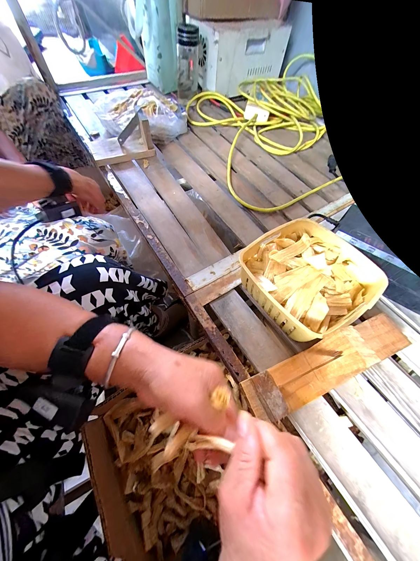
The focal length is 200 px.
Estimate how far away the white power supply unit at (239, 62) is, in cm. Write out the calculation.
Edge pixels: (191, 23), (288, 23)
True size ≈ 35.1 cm
Size in pixels = 288 - 191 = 97 px
Depth = focal length · true size / size in pixels = 200 · 35.1 / 97 = 72.4 cm
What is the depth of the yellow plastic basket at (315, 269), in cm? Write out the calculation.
Edge pixels: (264, 233), (353, 323)
True size ≈ 22.2 cm
Size in pixels = √((353 - 264)² + (323 - 233)²) = 127 px
Depth = focal length · true size / size in pixels = 200 · 22.2 / 127 = 35.0 cm
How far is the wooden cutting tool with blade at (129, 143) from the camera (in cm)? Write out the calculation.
Edge pixels: (94, 159), (150, 131)
True size ≈ 16.3 cm
Size in pixels = √((150 - 94)² + (159 - 131)²) = 63 px
Depth = focal length · true size / size in pixels = 200 · 16.3 / 63 = 51.7 cm
